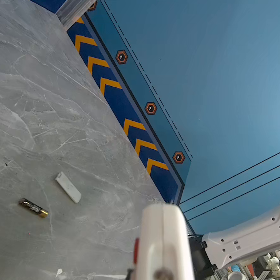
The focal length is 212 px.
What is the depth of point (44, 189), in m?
0.364
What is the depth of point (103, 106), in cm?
69.7
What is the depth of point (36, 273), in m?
0.294
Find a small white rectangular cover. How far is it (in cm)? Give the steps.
Position in the image: (68, 187)
Opposite edges: (57, 174), (79, 200)
Size in pixels = √((79 − 57)² + (200 − 174)²) = 34 px
True size ≈ 6.2 cm
Depth = focal length × true size ÷ size in pixels = 212 × 6.2 ÷ 34 = 38.7 cm
